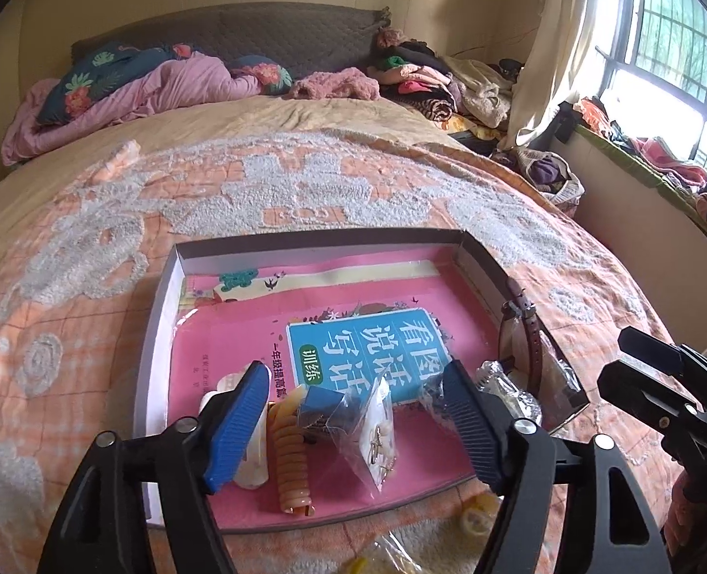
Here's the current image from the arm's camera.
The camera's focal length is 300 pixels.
Seen from the camera, which is farther off, the spot at (431,322) or the spot at (479,403)? Answer in a sentence.
That would be the spot at (431,322).

So how far away from us is the spot at (125,265) in this picture? Measure in mm. Answer in a sentence.
It's roughly 255 mm from the lens.

Please tell me the depth of the spot at (196,290) as seen from the camera. Measure in mm. Answer in a sentence.
It's 247 mm away.

